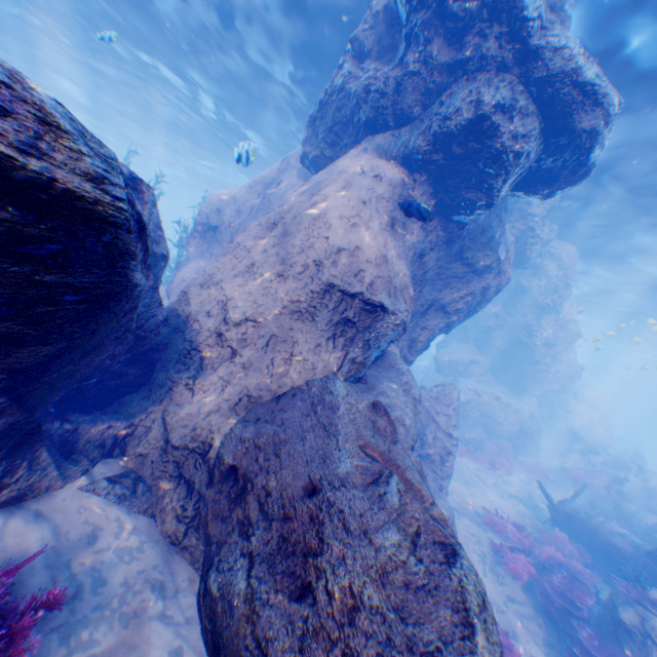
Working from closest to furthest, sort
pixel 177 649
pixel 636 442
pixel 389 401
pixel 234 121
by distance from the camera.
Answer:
1. pixel 177 649
2. pixel 389 401
3. pixel 234 121
4. pixel 636 442

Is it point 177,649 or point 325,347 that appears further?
point 325,347

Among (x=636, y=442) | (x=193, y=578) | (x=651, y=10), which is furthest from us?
(x=636, y=442)

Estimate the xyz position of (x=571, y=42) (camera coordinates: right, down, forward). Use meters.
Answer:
(4.17, -4.92, 5.65)

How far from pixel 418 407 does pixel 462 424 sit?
13729mm

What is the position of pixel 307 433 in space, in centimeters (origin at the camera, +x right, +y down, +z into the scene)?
(-27, 137, 427)

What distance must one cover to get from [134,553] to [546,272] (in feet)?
70.3

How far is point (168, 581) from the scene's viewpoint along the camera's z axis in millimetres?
4051

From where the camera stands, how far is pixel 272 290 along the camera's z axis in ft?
19.0

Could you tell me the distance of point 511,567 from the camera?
981 cm

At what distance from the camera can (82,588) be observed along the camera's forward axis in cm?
338

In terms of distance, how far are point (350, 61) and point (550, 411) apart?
2886cm

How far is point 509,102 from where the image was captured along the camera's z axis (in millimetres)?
6012

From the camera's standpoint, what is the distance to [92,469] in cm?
450

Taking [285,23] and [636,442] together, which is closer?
[285,23]

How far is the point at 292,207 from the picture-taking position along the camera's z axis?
6.84m

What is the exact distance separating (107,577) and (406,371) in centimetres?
592

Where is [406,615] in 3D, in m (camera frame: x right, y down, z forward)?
(0.63, 2.34, 2.68)

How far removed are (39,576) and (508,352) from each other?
23.1 m

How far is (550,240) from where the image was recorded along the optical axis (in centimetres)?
1716

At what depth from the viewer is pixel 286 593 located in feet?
9.41

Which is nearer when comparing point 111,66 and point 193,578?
point 193,578

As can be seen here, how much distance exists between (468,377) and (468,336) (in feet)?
9.33
